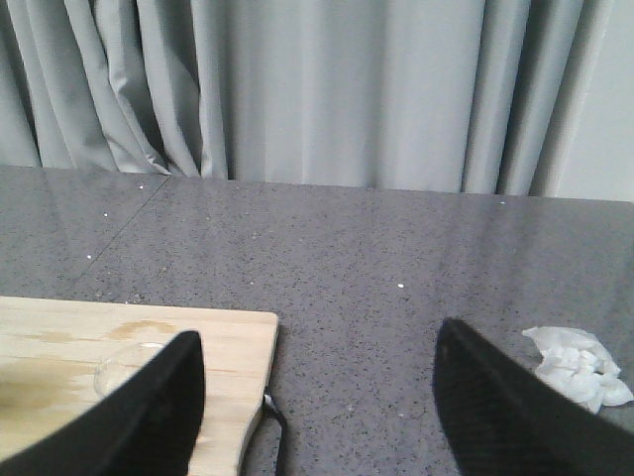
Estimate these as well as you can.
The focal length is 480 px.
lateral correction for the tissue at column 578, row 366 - right
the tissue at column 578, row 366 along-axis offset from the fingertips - 22 cm
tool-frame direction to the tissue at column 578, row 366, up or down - down
